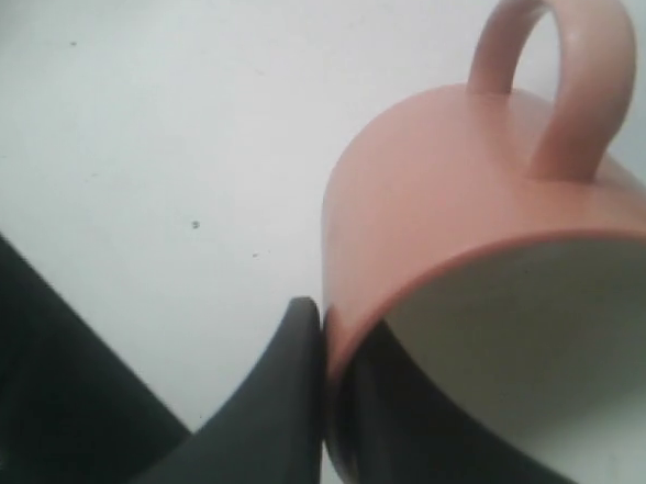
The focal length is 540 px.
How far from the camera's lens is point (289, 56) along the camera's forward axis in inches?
8.27

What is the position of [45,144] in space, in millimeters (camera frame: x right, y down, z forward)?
(-117, -41, 228)

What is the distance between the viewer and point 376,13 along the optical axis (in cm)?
19.7

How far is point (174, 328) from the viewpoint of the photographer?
0.803 feet

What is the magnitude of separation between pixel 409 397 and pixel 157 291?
0.596 feet

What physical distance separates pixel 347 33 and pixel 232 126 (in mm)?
59

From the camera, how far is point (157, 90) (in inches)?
8.69

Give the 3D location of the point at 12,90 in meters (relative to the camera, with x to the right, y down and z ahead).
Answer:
(-0.127, -0.062, 0.222)

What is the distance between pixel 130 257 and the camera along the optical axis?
0.240m

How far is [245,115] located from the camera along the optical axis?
0.218 meters

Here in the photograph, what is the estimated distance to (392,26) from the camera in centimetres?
19.7

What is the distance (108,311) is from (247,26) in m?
0.138

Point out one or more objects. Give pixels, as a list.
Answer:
- mug [455,189]

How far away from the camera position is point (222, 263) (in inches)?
9.22

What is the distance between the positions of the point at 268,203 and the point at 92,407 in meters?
0.129
